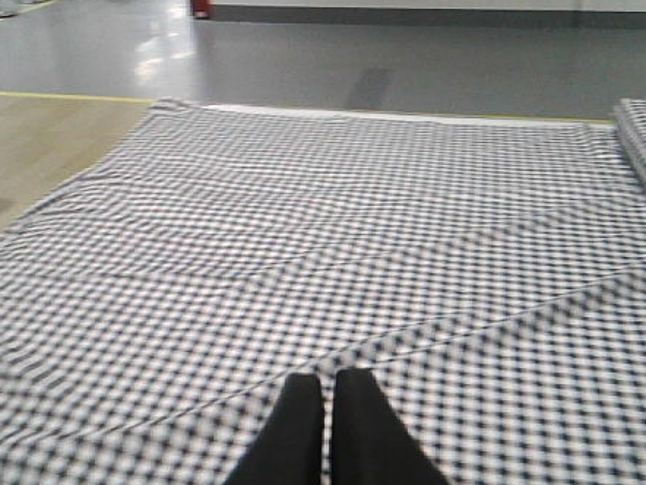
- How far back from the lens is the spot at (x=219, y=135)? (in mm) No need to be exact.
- About 1547 millimeters
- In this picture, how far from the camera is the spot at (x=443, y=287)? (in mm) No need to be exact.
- About 975 millimeters
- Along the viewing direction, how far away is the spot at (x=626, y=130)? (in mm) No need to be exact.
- About 1358 millimeters
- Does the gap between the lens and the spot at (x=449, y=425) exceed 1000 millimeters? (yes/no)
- No
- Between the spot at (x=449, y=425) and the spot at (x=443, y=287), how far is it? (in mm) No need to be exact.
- About 267 millimeters
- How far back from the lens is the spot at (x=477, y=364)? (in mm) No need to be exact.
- About 829 millimeters
